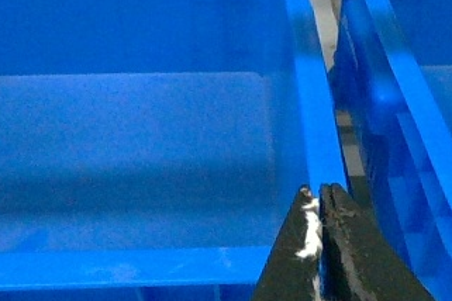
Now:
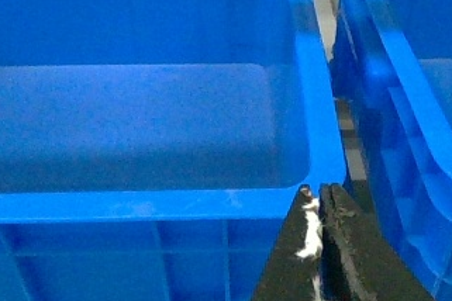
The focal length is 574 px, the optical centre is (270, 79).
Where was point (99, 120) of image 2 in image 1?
[88, 134]
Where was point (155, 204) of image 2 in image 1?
[138, 267]
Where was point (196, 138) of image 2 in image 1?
[190, 154]
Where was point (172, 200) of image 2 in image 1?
[157, 262]
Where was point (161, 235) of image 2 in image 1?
[146, 298]
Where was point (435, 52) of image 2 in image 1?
[441, 59]
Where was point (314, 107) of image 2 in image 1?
[316, 144]
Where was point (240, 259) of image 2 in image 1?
out of view
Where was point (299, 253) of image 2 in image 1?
on the gripper
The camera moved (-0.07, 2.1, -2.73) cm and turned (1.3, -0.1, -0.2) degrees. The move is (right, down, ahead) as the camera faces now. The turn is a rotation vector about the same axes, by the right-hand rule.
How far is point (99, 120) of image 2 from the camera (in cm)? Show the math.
Same point in image 1: (88, 134)
Lens distortion: small
Corrected for the turn = (88, 134) rotated by (-1.3, 0.1, 0.2) degrees = (88, 147)
Parallax in y = 147 - 120 = 27 px
Pixels from centre = 147 - 79 = 68 px
Depth = (focal length * move down - pixels from centre * move ahead) / parallax = (574 * 2.1 - 68 * (-2.73)) / 27 = (1205.4 - (-185.64)) / 27 = 1391.04 / 27 = 51.5 cm
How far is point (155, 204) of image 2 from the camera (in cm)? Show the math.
Same point in image 1: (138, 267)
Lens distortion: small
Corrected for the turn = (138, 267) rotated by (-1.3, 0.1, 0.2) degrees = (137, 281)
Parallax in y = 281 - 204 = 77 px
Pixels from centre = 281 - 79 = 202 px
Depth = (focal length * move down - pixels from centre * move ahead) / parallax = (574 * 2.1 - 202 * (-2.73)) / 77 = (1205.4 - (-551.46)) / 77 = 1756.86 / 77 = 22.8 cm
